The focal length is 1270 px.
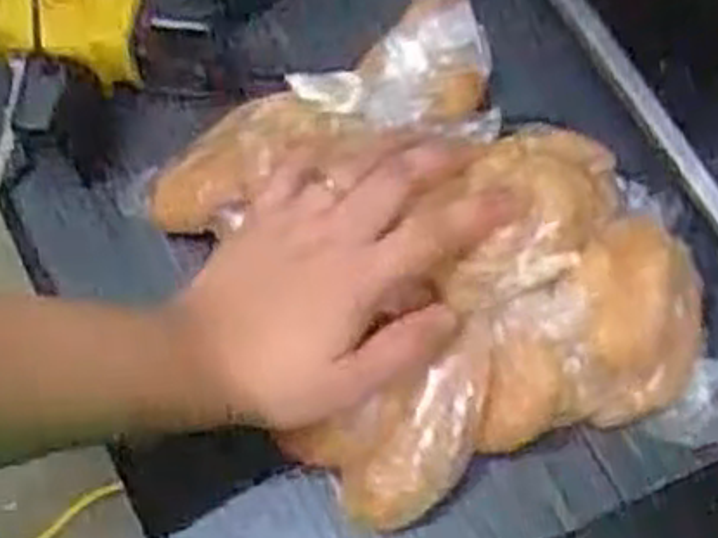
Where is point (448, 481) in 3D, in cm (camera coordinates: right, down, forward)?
(3.9, 9.3, 54.8)

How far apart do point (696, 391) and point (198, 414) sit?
220mm

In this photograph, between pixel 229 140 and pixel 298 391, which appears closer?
pixel 298 391

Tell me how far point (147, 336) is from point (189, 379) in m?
0.026

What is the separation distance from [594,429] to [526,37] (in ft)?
0.663

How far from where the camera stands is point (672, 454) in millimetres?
561

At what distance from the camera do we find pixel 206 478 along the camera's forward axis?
54.6 cm

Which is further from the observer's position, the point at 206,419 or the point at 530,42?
the point at 530,42

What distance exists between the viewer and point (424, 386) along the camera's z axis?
541mm

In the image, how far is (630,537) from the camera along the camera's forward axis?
479mm

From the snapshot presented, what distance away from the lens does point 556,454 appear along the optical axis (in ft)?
1.851

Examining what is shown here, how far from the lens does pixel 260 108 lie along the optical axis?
605 mm

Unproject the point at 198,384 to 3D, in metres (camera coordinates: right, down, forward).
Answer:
(-0.065, 0.048, 0.520)

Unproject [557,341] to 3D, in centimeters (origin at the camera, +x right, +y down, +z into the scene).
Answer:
(8.5, 3.1, 53.4)

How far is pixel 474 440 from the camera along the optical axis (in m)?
0.551

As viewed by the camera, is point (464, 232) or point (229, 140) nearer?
point (464, 232)

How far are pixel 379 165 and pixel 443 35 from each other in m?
0.116

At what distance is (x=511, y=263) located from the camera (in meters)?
0.546

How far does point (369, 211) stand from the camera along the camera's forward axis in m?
0.540

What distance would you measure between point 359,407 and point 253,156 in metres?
0.135

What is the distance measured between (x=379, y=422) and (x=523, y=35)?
0.720ft
